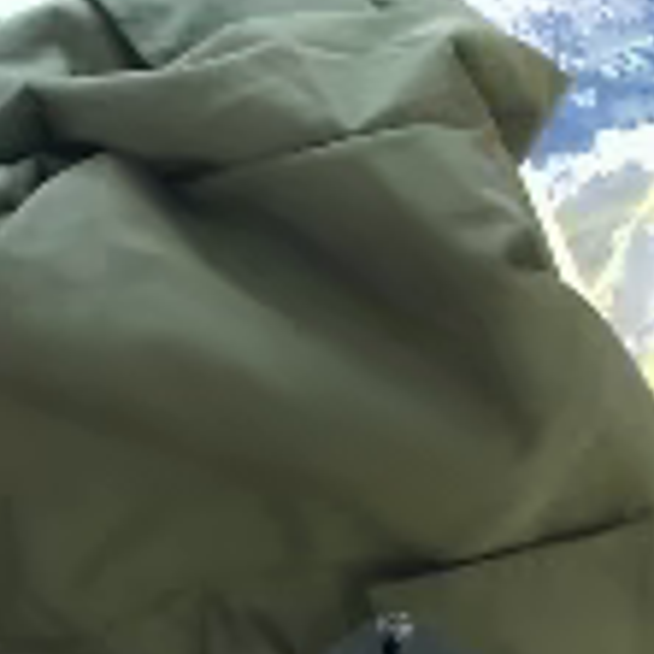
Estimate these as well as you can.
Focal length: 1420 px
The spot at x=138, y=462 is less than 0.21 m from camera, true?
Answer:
No
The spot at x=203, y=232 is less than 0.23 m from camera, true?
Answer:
No
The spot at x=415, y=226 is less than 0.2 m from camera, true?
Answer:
No
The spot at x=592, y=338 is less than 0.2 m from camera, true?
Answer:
No
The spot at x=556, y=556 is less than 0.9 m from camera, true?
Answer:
Yes
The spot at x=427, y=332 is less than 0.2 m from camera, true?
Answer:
No
